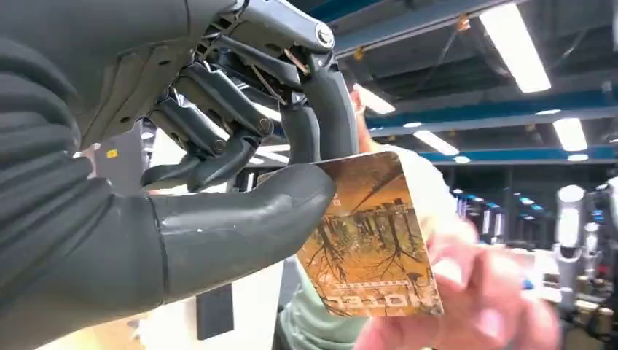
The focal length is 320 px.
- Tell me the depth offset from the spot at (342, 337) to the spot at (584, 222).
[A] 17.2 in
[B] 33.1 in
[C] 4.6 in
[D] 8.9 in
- [B] 33.1 in
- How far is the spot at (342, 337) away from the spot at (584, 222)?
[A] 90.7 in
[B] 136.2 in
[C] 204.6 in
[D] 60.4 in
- [D] 60.4 in
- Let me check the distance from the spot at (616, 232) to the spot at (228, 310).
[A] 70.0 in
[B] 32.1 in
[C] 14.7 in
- [A] 70.0 in
